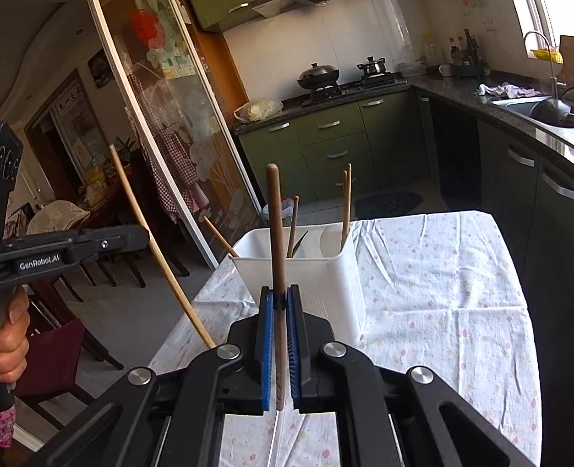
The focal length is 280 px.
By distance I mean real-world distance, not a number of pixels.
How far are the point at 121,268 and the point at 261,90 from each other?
221.7cm

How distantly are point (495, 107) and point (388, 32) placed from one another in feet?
5.119

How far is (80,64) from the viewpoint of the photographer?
2.129 meters

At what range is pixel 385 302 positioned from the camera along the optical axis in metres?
0.397

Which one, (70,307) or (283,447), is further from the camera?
(70,307)

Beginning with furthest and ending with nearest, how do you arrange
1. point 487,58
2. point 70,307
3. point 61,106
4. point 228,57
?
point 61,106 > point 70,307 > point 228,57 > point 487,58

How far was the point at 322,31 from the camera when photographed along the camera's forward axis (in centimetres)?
184.4

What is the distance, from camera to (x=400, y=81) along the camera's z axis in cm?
160.8

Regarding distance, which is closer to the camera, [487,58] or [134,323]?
[487,58]

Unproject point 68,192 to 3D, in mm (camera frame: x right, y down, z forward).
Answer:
(-3326, -614, 3323)

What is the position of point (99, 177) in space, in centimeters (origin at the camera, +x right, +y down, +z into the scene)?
(-168.3, -50.1, 209.9)

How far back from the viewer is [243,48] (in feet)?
6.591

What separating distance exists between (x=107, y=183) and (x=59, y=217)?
65.6cm

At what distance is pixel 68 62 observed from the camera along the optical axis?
6.815 feet

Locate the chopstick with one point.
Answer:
(276, 229)

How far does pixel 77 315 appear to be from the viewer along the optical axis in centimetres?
209.3

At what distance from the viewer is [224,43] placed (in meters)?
1.991

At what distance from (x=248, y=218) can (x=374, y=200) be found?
3.033 feet
